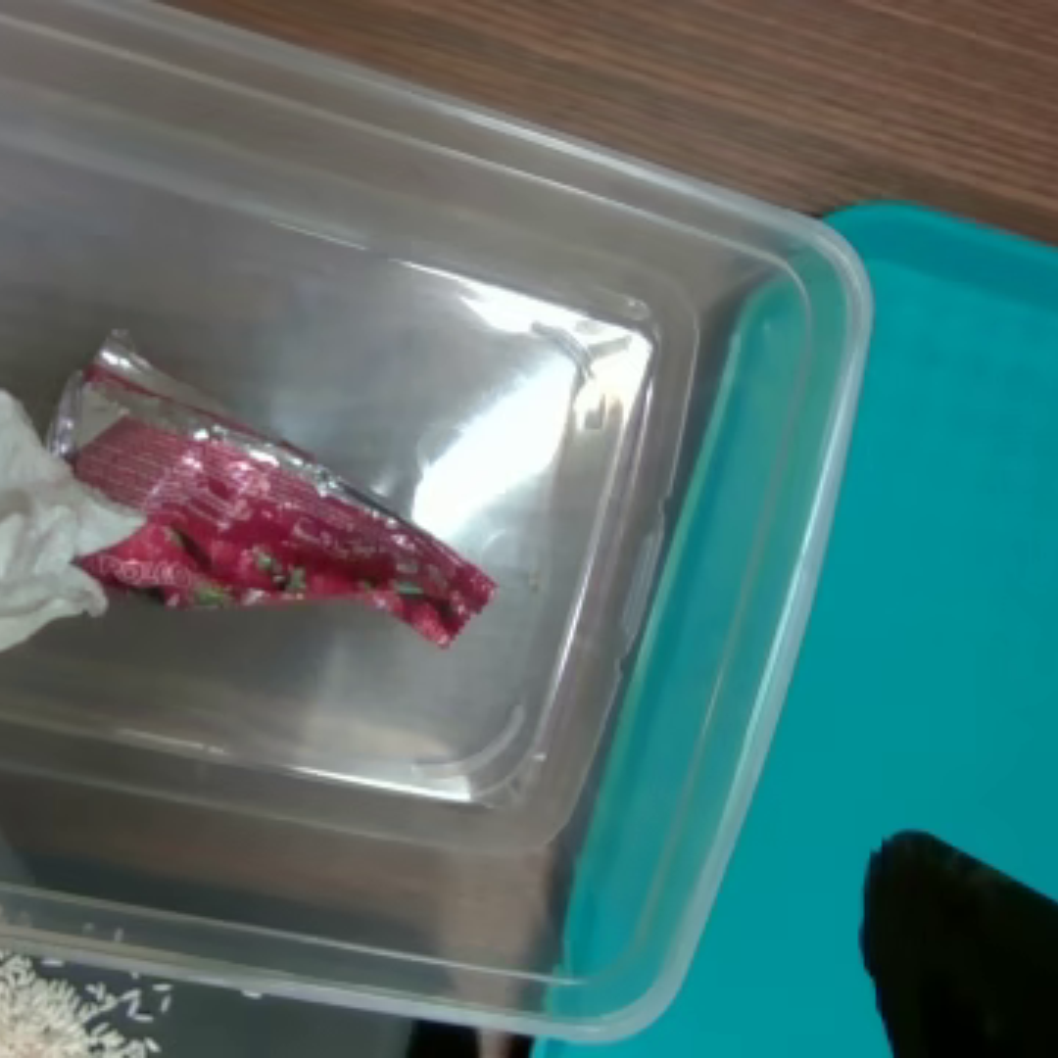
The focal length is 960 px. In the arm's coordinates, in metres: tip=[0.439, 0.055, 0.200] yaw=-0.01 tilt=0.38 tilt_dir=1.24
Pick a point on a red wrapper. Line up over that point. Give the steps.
Red wrapper: pixel (265, 533)
Spot straight below the gripper: (332, 596)
Offset right in the image ≈ -0.018 m
Offset up in the image ≈ 0.018 m
Image right, in the arm's axes = (cos(yaw), sin(yaw)) = (cos(-0.01), sin(-0.01)) = (1.000, -0.010)
Image up, in the arm's axes = (-sin(yaw), cos(yaw)) = (0.010, 1.000)
Move = offset right * image right + offset up * image up = -0.018 * (1.000, -0.010) + 0.018 * (0.010, 1.000) = (-0.018, 0.018) m
Goal = tip + move = (0.439, 0.055) + (-0.018, 0.018) = (0.421, 0.073) m
Length of the move = sqrt((-0.018)^2 + 0.018^2) = 0.025 m
Lined up already (within 0.02 m)? 0.025 >= 0.02, so no
